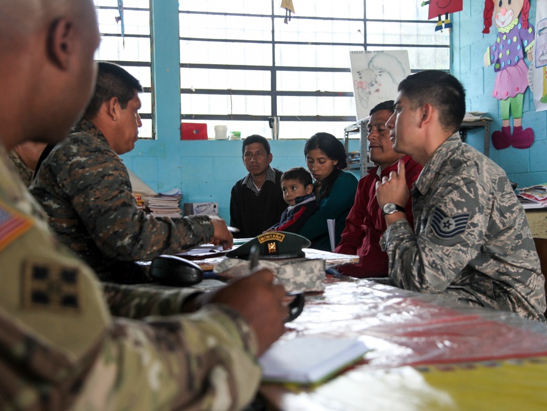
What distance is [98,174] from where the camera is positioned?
54.4 inches

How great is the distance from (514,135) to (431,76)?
317cm

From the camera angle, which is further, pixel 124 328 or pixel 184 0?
pixel 184 0

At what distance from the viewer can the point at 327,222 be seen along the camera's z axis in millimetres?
2903

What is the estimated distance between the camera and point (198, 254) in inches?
73.7

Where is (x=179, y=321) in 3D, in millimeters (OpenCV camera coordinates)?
(-93, 115, 486)

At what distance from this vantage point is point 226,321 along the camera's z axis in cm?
52

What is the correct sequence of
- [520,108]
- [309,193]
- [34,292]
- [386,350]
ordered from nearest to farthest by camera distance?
[34,292]
[386,350]
[309,193]
[520,108]

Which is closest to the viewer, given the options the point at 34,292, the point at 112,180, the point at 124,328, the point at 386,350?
the point at 34,292

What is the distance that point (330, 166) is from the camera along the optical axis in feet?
10.5

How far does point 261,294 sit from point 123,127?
1259mm

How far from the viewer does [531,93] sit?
420cm

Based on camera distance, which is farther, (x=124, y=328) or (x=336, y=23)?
(x=336, y=23)

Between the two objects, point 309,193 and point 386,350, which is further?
point 309,193

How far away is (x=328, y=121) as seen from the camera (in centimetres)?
567

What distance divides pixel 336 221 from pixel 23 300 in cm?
271

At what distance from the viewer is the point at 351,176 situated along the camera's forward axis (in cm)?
312

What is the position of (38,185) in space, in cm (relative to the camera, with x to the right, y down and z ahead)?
(-69, -6, 144)

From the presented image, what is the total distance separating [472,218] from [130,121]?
3.76 feet

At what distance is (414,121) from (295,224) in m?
1.38

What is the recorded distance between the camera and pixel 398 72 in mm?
5368

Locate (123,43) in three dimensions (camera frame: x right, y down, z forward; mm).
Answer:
(-1562, -1691, 5134)

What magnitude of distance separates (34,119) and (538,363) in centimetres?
68
